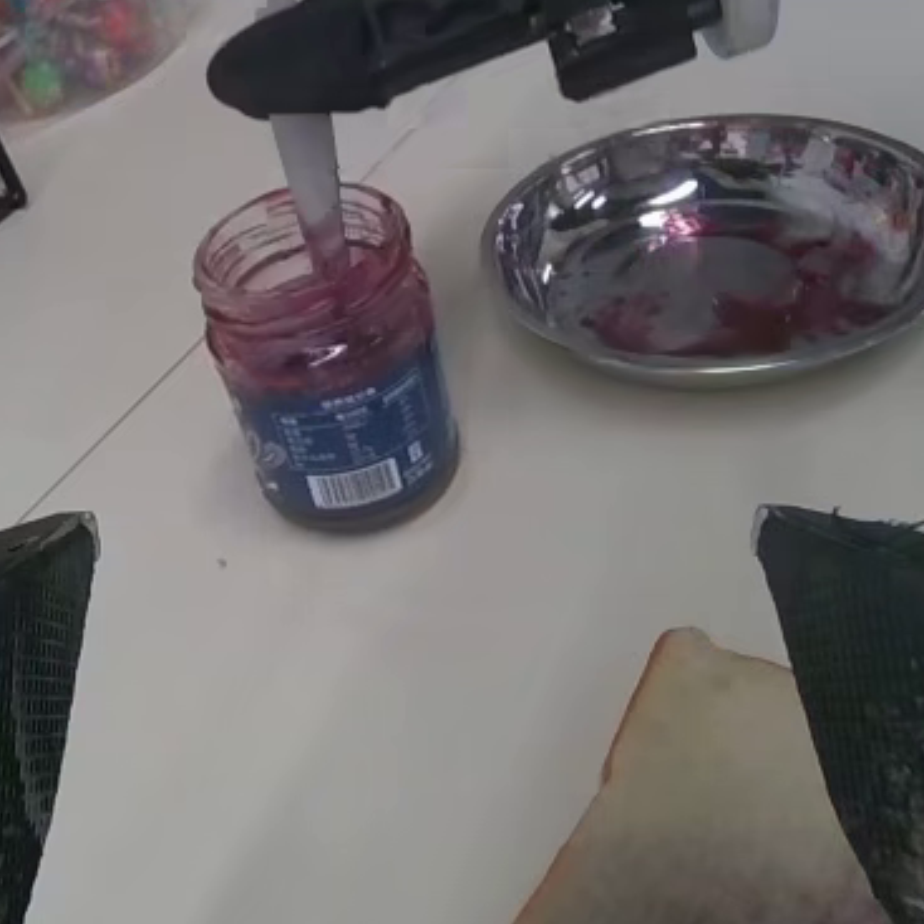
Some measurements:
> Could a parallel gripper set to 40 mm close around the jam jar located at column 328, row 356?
nope
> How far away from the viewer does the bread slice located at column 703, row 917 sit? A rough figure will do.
18 cm
